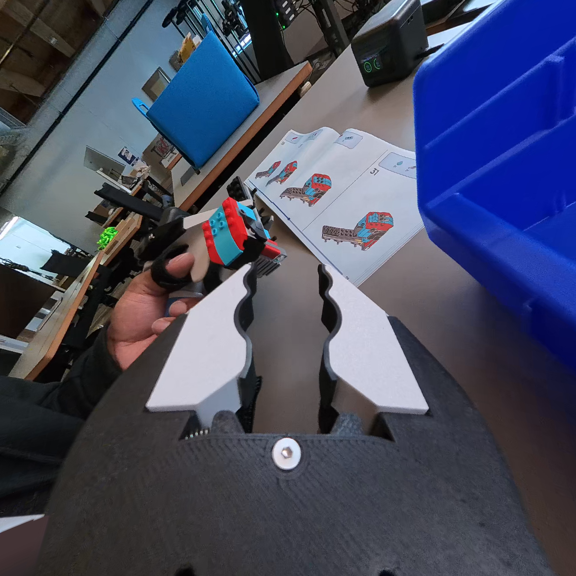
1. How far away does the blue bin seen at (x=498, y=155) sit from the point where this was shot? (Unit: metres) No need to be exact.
0.11
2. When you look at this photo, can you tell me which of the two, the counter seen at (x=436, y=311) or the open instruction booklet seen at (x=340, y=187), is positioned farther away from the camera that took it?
open instruction booklet
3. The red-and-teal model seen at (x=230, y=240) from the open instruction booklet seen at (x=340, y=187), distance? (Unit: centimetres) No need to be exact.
15
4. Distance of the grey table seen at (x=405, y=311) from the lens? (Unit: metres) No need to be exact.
0.15
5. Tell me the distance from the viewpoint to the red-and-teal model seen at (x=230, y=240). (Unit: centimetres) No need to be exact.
16
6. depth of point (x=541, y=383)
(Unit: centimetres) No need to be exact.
10
